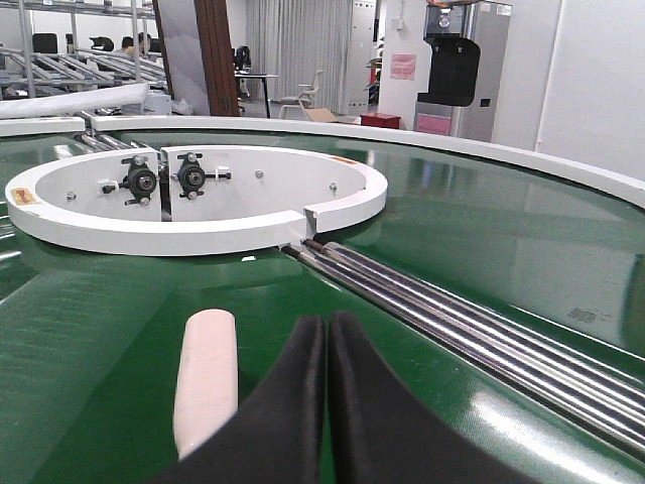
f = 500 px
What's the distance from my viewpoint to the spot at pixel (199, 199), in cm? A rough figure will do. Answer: Its depth is about 116 centimetres.
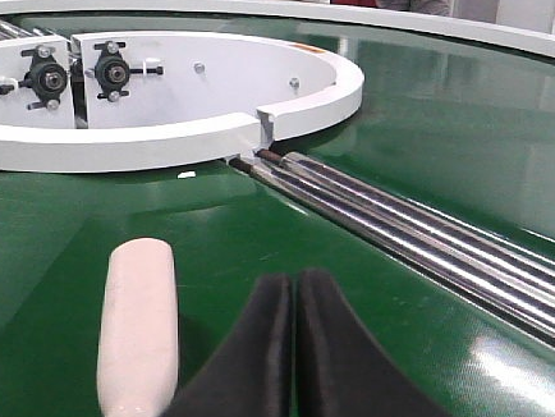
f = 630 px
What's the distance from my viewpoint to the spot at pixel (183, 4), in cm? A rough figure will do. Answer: Its depth is about 166 centimetres.
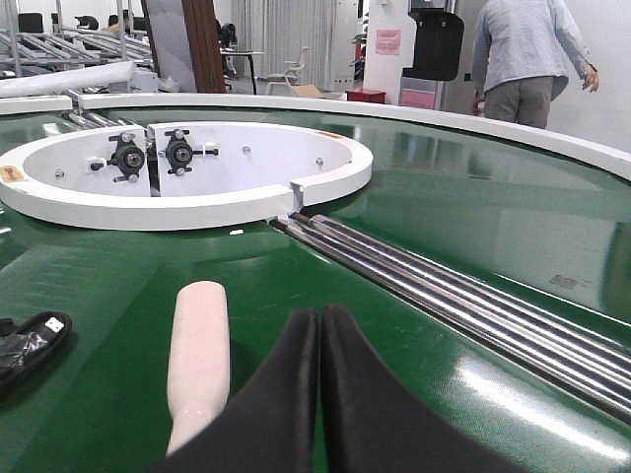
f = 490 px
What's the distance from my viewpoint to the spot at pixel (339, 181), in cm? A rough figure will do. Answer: Its depth is about 76 centimetres.
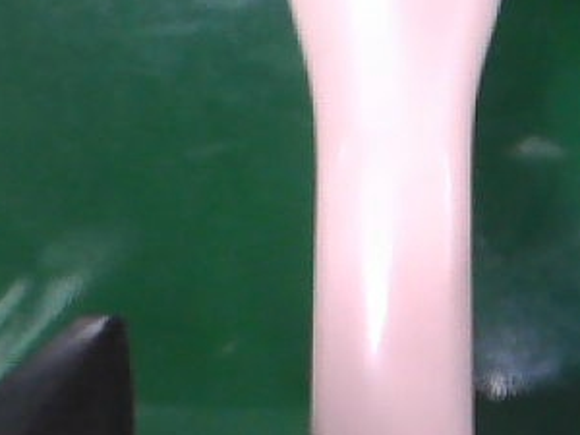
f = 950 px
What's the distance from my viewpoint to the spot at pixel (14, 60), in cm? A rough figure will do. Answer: Its depth is about 21 centimetres.
